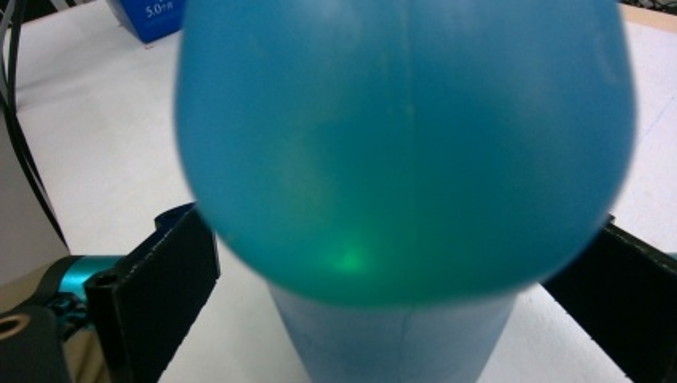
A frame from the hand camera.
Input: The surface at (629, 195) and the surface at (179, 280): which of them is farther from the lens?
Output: the surface at (629, 195)
